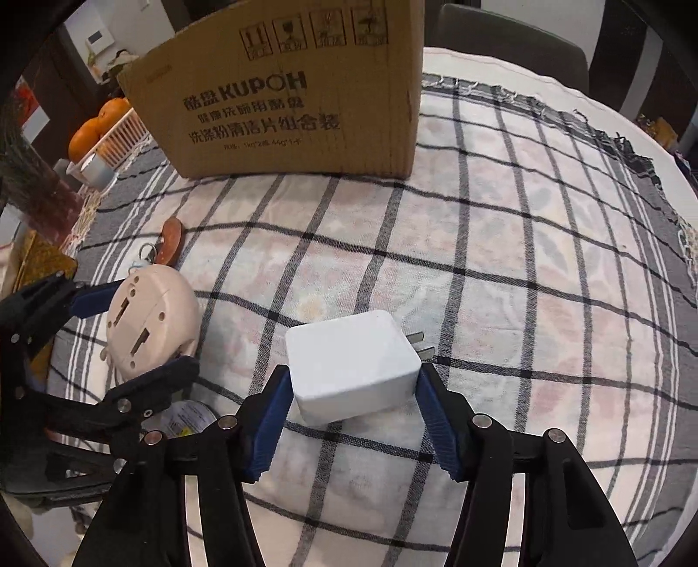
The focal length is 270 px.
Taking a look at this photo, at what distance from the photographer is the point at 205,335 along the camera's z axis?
16.3cm

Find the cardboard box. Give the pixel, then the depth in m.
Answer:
[287,104], 0.136 m

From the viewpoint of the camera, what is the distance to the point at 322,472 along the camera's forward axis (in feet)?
0.41

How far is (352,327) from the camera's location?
5.08 inches

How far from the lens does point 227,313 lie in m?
0.17

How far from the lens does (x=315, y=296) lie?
0.16 metres

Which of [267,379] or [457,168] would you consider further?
[457,168]

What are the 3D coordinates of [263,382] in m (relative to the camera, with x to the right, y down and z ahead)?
(-0.053, 0.048, 0.148)

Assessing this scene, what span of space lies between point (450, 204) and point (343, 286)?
0.322 feet

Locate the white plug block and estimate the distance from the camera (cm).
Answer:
(351, 372), 11.1 cm

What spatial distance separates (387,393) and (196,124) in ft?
0.77

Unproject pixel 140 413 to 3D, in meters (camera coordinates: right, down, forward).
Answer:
(-0.091, 0.048, 0.081)

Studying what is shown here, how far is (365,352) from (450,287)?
72 mm

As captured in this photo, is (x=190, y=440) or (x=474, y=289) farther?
(x=474, y=289)

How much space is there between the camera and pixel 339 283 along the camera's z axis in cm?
16.5

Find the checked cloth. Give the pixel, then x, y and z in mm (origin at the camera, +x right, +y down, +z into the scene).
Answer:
(523, 284), at (111, -11, 150)

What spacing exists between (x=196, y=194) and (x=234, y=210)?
0.06 metres

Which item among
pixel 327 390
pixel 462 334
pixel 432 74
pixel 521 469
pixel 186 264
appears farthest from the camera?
pixel 432 74

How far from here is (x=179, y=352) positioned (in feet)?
0.37

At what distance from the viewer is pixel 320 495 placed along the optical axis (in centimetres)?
12.1
